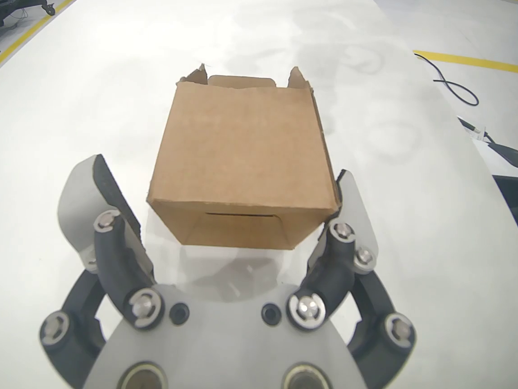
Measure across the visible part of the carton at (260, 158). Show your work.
True size ≈ 8.3 cm
Opposite edges: (156, 161), (329, 157)
Apparent size = sqrt((329 - 156)^2 + (161 - 157)^2) = 173 px
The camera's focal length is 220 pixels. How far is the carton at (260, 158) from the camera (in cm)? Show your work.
Depth = focal length * true size / apparent size = 220 * 8.3 / 173 = 10.6 cm
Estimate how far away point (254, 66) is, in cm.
28.0
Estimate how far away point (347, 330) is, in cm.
12.8
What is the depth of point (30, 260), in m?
0.150
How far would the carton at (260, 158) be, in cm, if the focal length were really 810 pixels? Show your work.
Depth = focal length * true size / apparent size = 810 * 8.3 / 173 = 38.9 cm
